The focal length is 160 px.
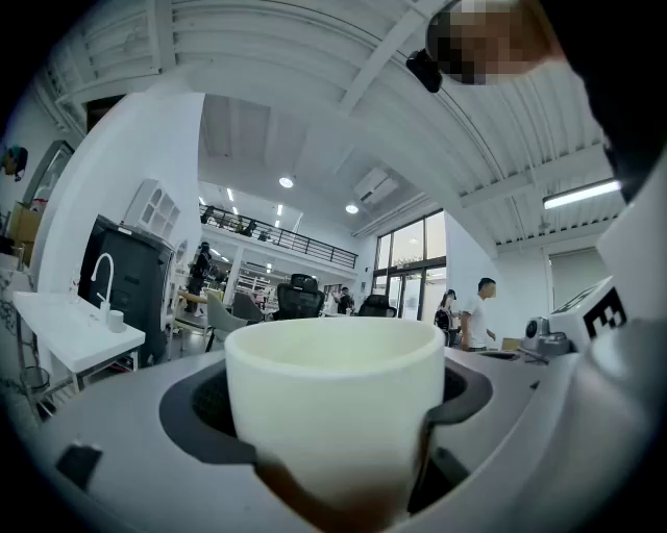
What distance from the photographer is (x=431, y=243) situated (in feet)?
14.842

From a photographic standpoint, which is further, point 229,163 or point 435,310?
point 229,163

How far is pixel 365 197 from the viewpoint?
205.05 inches

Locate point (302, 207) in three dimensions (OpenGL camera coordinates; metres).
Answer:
(-1.550, 2.853, -7.029)

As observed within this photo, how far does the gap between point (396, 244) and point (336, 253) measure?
276.1 centimetres

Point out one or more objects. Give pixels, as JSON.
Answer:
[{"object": "mug", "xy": [337, 407]}]

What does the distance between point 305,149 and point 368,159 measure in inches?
87.51

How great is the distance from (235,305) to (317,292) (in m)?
0.952

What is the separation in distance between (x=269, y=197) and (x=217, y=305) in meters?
6.789

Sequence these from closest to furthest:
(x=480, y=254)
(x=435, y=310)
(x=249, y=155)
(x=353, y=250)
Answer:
(x=480, y=254) < (x=435, y=310) < (x=249, y=155) < (x=353, y=250)

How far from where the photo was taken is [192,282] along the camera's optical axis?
2.904 meters

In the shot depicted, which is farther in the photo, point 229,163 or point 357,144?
point 229,163

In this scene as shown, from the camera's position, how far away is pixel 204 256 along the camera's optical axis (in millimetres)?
3016

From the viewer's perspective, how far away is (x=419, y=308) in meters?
4.324

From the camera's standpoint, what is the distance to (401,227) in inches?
234.43

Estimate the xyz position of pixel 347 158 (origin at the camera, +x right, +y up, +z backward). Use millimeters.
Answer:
(404, 3804, -4804)

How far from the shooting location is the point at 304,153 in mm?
4906

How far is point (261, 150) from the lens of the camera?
4896 millimetres
